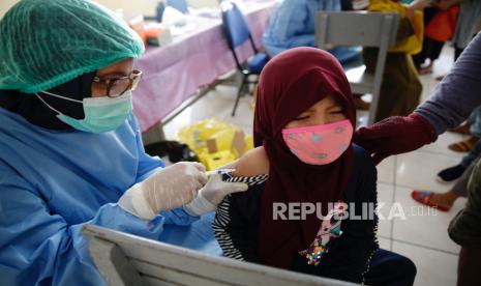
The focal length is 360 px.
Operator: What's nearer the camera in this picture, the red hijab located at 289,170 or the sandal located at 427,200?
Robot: The red hijab
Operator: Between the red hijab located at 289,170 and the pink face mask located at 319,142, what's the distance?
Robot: About 77 mm
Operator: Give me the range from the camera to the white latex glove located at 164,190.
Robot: About 576 mm
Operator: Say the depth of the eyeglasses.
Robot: About 636 mm
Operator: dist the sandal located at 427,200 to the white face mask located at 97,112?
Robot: About 1100 mm
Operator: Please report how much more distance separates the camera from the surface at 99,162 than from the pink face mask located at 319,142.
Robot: About 111 mm
